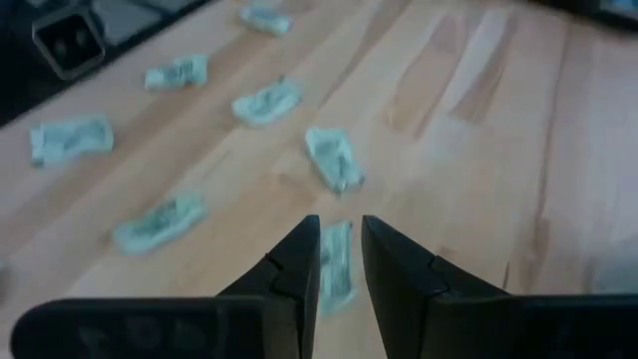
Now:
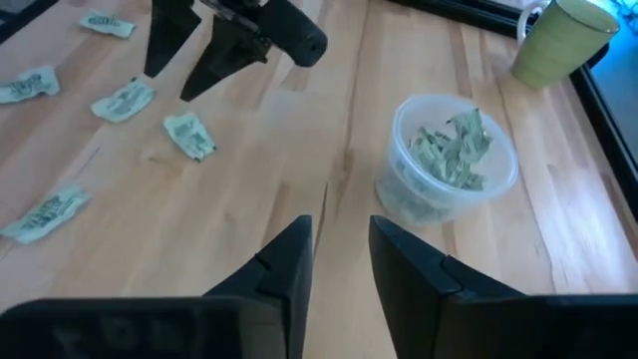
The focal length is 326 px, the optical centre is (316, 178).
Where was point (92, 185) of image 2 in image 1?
[212, 197]
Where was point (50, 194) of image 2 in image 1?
[168, 198]
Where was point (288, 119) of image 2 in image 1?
[458, 158]
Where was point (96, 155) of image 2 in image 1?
[225, 160]
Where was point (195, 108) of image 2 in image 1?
[344, 124]
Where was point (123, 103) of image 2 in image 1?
[265, 104]
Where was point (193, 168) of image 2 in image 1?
[331, 199]
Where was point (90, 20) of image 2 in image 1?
[250, 14]
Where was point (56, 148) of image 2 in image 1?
[187, 143]
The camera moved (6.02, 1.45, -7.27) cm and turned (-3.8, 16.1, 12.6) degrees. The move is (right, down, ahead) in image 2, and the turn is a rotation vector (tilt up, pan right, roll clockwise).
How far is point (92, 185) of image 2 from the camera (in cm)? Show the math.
In image 1: (212, 197)
Lens distortion: small
Without the rotation = (212, 197) rotated by (3.8, -16.1, -12.6) degrees = (105, 213)
Parallax in y = 213 - 185 = 28 px
Pixels from centre = 213 - 178 = 35 px
Depth = (focal length * move down - pixels from centre * move ahead) / parallax = (326 * 1.45 - 35 * (-7.27)) / 28 = (472.7 - (-254.45)) / 28 = 727.15 / 28 = 26.0 cm
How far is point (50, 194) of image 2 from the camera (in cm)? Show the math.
In image 1: (168, 198)
Lens distortion: small
Without the rotation = (168, 198) rotated by (3.8, -16.1, -12.6) degrees = (47, 227)
Parallax in y = 227 - 194 = 33 px
Pixels from centre = 227 - 178 = 49 px
Depth = (focal length * move down - pixels from centre * move ahead) / parallax = (326 * 1.45 - 49 * (-7.27)) / 33 = (472.7 - (-356.23)) / 33 = 828.93 / 33 = 25.1 cm
